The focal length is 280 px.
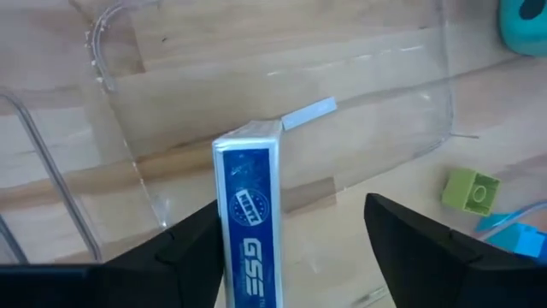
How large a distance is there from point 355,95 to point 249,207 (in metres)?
0.140

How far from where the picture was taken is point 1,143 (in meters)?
0.135

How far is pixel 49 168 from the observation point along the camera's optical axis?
0.468ft

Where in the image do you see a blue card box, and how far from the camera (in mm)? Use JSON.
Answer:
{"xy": [249, 213], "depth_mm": 81}

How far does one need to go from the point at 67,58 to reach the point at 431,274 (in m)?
0.177

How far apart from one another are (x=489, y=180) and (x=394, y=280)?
0.613 feet

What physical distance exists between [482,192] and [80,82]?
28.3cm

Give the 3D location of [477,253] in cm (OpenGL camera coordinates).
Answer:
(4.5, -2.2, -6.2)

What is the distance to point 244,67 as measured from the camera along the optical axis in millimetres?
165

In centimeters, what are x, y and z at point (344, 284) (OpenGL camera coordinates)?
(5.3, -10.0, -21.5)

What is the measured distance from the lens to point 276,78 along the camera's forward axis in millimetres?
172

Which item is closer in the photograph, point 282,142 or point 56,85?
point 56,85

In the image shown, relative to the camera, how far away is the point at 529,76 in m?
0.242

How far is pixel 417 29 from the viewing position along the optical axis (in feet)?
0.649

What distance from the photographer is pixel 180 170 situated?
163 mm

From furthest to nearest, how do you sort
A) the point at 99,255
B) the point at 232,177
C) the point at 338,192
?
the point at 338,192 > the point at 99,255 > the point at 232,177

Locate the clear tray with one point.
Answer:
(360, 128)

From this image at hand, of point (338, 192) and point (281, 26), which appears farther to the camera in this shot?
point (338, 192)

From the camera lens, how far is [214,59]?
159 mm
